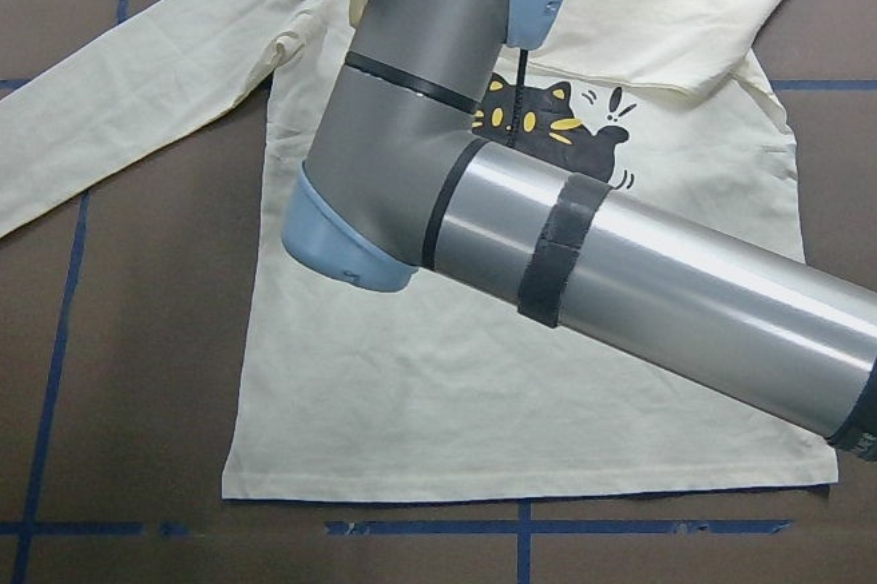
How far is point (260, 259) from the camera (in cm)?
83.1
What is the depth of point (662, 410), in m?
0.79
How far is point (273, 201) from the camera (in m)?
0.85
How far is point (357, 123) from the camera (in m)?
0.47
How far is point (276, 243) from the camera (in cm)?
83.4
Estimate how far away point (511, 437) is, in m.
0.78
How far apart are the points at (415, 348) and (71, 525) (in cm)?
30.7
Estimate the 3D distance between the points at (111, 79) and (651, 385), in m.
0.58
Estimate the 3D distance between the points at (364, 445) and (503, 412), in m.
0.12
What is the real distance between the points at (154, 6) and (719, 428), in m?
0.67
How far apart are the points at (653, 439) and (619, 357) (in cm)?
7.3
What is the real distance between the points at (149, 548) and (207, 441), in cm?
9.0
